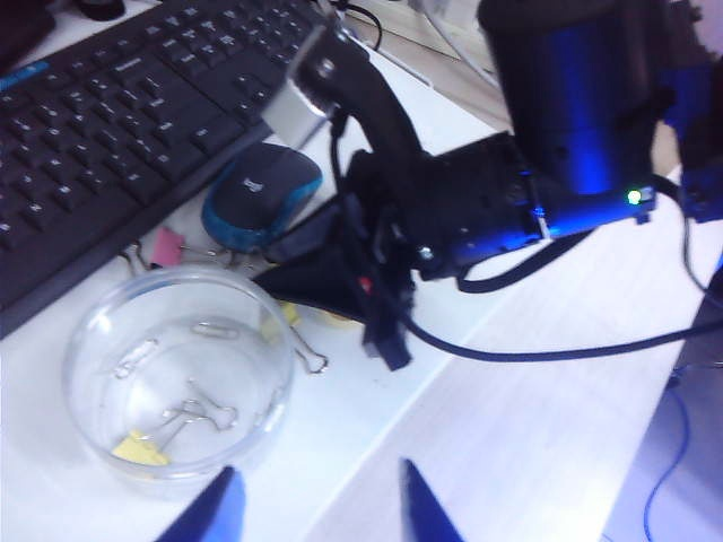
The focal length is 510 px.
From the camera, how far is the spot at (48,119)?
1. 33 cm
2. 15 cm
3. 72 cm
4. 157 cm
1. 33 cm
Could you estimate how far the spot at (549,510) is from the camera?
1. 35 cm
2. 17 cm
1. 35 cm
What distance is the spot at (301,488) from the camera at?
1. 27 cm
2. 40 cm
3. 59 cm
1. 27 cm
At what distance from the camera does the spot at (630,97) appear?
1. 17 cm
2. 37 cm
1. 17 cm
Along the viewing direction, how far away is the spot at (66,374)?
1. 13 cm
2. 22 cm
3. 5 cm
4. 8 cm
2. 22 cm
